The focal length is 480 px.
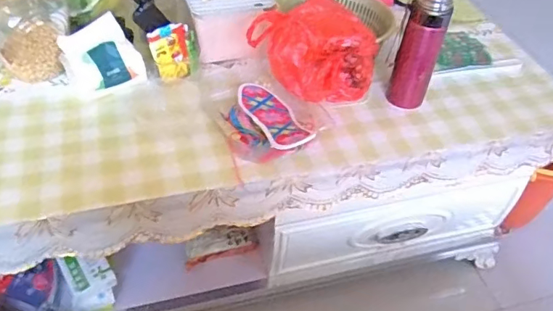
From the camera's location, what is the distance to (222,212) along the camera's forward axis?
76.5 centimetres

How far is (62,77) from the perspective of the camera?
2.933ft

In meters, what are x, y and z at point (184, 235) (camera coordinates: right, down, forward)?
(-0.147, 0.127, 0.760)

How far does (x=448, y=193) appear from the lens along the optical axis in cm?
95.0

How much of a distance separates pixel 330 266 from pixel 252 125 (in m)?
0.409

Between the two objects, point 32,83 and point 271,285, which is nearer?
point 32,83

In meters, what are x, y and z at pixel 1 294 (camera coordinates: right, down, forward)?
(-0.509, 0.257, 0.865)

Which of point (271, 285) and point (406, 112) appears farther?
point (271, 285)

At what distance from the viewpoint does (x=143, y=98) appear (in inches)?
32.95

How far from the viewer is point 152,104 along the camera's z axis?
2.716ft

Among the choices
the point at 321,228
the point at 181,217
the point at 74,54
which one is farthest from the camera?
the point at 321,228

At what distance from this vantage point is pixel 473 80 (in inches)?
37.75

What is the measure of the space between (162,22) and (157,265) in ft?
1.656

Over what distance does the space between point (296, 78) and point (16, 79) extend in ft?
1.710

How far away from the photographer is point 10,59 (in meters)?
0.854

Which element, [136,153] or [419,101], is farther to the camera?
[419,101]

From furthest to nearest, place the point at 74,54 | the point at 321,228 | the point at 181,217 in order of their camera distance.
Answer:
the point at 321,228
the point at 74,54
the point at 181,217

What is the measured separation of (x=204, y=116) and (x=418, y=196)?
1.411 feet

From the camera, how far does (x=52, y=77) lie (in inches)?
34.92

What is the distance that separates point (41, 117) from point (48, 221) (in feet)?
0.752

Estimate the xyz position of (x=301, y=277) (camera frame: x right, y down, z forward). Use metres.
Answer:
(0.053, 0.259, 1.019)

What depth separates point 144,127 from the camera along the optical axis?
31.28 inches

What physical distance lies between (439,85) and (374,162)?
25.7 centimetres
